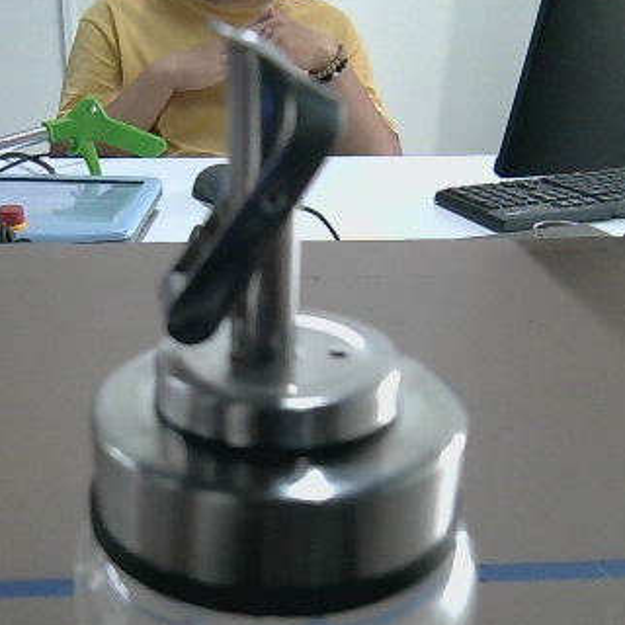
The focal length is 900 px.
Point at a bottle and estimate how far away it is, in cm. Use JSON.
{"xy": [276, 567], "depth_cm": 12.4}
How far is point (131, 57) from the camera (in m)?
1.477
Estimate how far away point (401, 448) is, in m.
0.130
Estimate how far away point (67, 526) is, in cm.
37.8
